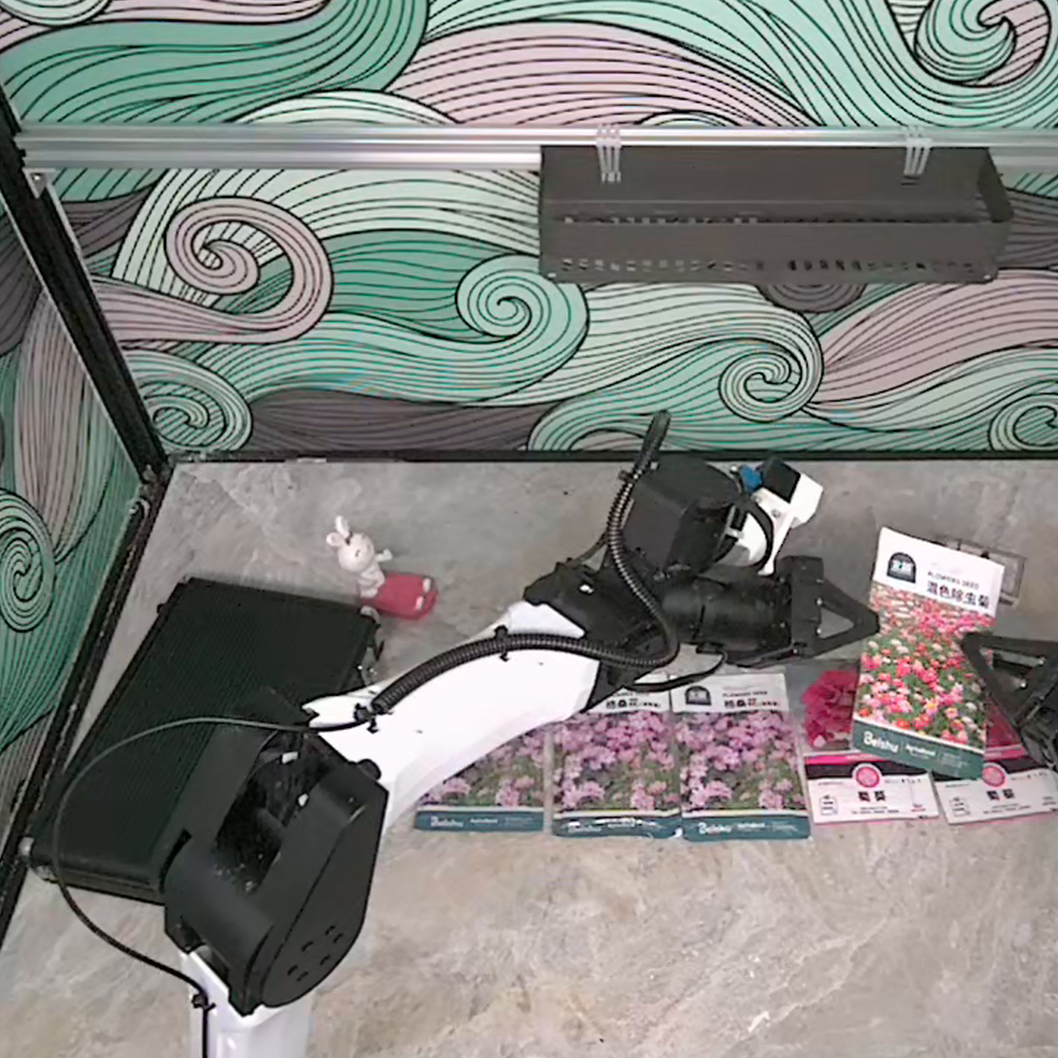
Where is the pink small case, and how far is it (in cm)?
(400, 593), 110.2 cm
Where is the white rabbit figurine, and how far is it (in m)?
(358, 551), 1.047 m
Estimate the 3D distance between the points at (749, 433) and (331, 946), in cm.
85.6
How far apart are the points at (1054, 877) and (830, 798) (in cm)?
19.7
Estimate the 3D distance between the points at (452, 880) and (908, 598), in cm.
45.0
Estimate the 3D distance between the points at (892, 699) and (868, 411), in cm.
52.9
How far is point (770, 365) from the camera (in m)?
1.195
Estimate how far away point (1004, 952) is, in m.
0.871
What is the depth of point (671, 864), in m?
0.925
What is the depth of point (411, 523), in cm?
117.7
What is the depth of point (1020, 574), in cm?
110.6
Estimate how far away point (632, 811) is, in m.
0.945
